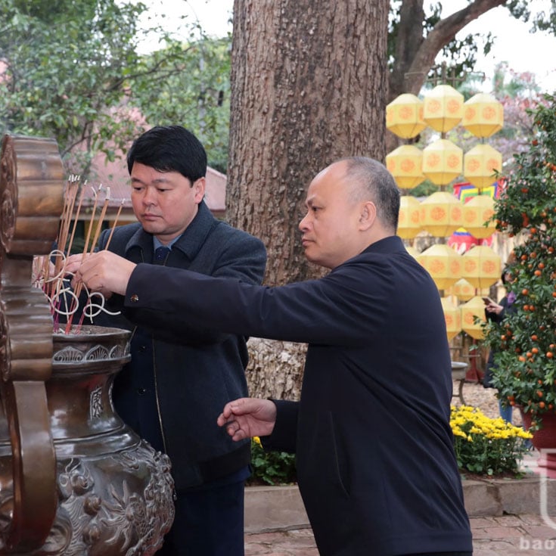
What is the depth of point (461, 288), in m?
11.164
